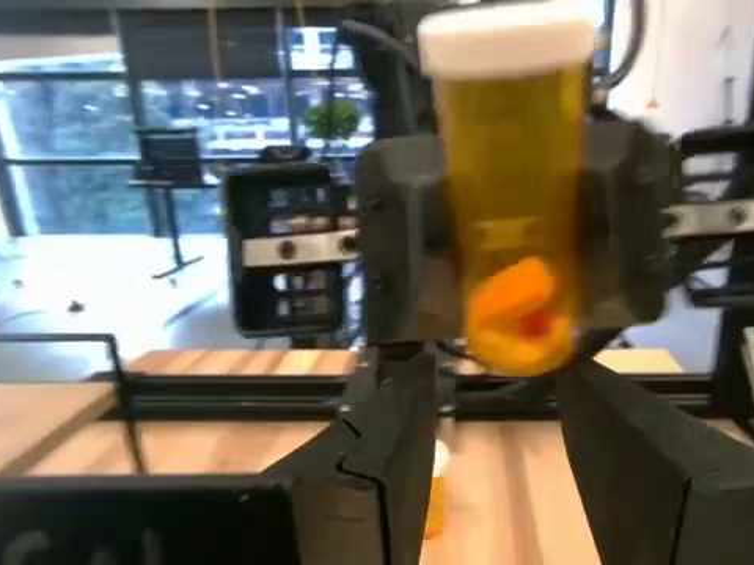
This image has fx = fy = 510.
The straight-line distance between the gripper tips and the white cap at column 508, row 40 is 6.5 centimeters.
